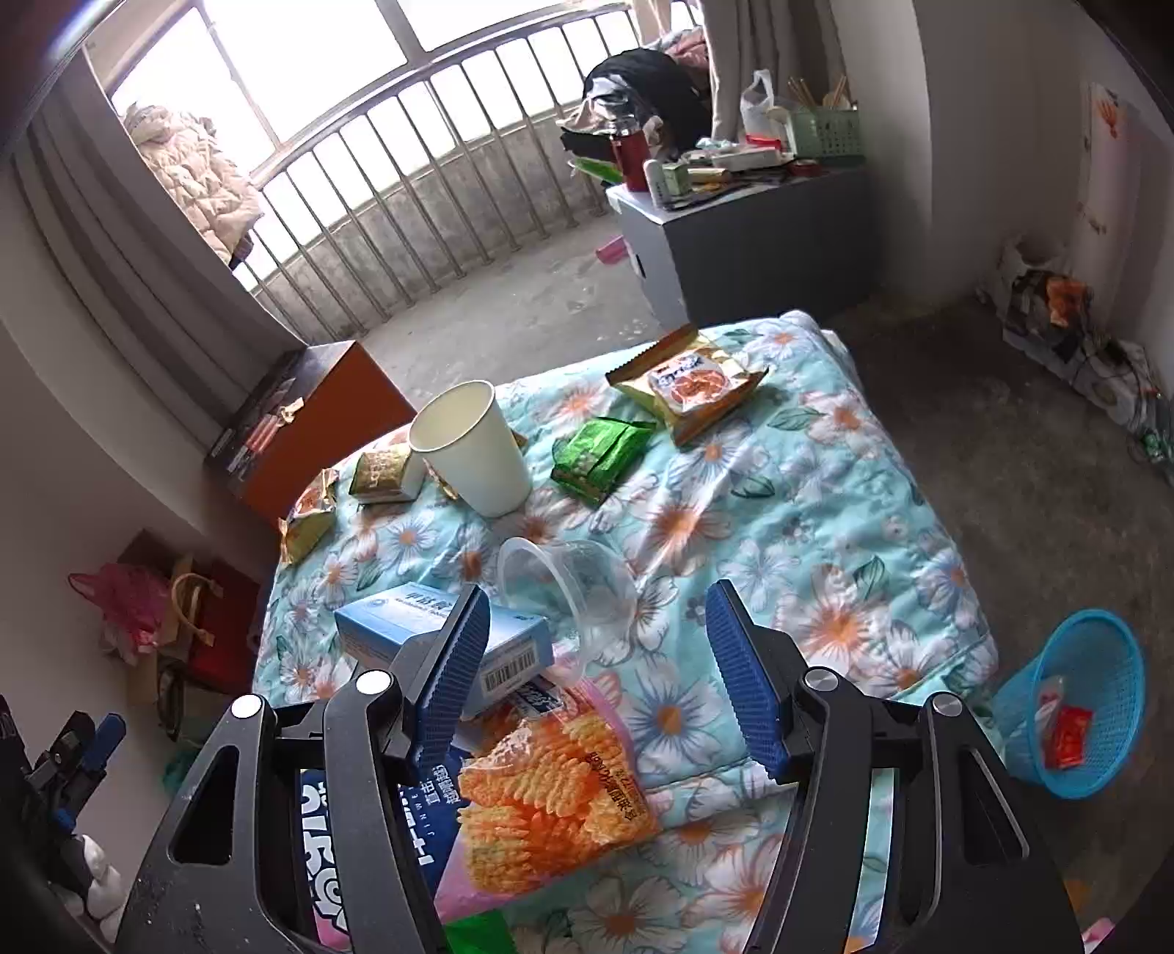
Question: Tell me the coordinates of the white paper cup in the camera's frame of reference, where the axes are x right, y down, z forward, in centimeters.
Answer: (-8.4, -1.8, 28.4)

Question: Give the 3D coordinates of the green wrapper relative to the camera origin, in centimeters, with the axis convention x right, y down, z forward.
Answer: (-0.5, -1.5, 31.6)

